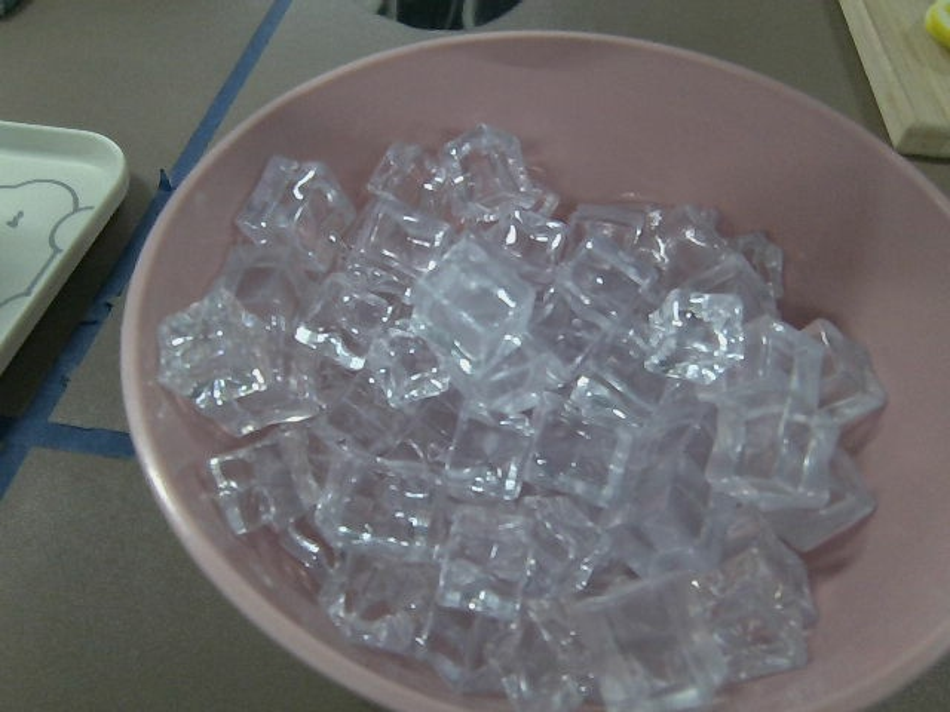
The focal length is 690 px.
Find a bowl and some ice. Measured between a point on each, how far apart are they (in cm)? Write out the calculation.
Bowl: at (618, 117), depth ≈ 22.9 cm
Ice: at (698, 337), depth ≈ 19.0 cm
Difference across the image ≈ 7.5 cm
Depth difference = 22.9 − 19.0 = 3.9 cm
Straight-line distance = √(difference across the image² + depth difference²) = √(7.5² + 3.9²) = 8.5 cm
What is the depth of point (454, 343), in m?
0.185
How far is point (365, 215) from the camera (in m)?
0.208
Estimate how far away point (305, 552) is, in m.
0.157
